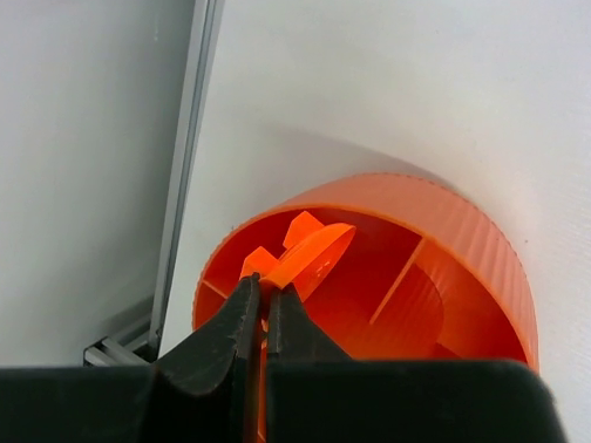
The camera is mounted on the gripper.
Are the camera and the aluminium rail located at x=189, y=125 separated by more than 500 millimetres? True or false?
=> false
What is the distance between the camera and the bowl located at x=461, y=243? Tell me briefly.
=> 168 millimetres, roughly.
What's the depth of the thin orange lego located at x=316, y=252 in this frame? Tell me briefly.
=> Estimated at 146 millimetres.
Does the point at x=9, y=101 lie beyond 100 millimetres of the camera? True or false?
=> true
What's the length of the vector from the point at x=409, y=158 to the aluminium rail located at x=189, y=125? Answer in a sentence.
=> That's roughly 175 millimetres.
